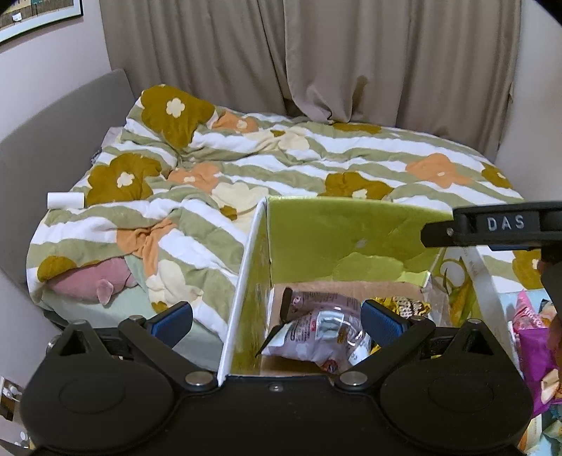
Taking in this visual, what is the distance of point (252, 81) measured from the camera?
3.670ft

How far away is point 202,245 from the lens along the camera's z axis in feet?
1.94

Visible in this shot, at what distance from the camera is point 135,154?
32.25 inches

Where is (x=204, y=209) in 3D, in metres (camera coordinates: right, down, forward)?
(-0.184, -0.087, 0.652)

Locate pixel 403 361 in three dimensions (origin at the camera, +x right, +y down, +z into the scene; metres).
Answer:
(0.039, 0.036, 0.068)

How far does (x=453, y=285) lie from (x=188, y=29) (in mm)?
1392

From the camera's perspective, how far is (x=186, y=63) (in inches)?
40.76

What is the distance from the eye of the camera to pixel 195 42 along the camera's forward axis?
0.94 meters

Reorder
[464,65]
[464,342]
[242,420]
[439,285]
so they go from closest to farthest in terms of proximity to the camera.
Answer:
[242,420] → [464,342] → [439,285] → [464,65]

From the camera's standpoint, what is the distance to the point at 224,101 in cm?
121.7

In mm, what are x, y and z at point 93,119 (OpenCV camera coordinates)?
(-805, -549, 853)

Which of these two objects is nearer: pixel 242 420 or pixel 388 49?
pixel 242 420

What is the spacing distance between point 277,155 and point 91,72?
1082 millimetres

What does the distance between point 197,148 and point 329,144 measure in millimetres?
507

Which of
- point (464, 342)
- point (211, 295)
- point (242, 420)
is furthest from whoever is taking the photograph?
point (211, 295)

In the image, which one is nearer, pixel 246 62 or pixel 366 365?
pixel 366 365

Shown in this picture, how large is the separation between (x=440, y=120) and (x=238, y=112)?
1066mm

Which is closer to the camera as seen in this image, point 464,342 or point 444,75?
point 464,342

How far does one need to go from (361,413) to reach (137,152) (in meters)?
1.03

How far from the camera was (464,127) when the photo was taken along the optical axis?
1047mm

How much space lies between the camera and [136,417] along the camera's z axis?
0.135 feet

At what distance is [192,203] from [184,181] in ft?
0.71

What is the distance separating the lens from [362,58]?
2.906ft
